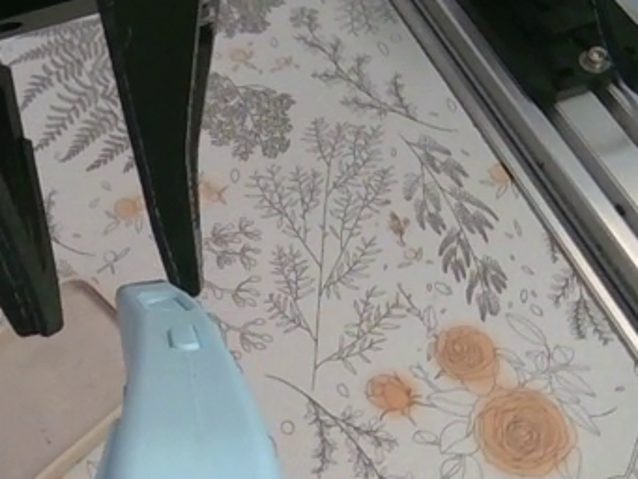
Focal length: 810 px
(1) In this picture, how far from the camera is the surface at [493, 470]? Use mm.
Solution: Close to 358mm.
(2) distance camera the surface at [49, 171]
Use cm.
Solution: About 44.0cm.
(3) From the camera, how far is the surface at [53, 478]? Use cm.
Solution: Roughly 34.5cm.
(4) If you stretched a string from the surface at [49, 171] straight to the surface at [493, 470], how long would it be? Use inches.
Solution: Straight line: 10.8in.
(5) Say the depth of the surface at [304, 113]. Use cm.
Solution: Maybe 46.1cm.
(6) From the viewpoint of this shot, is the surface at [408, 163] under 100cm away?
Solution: yes
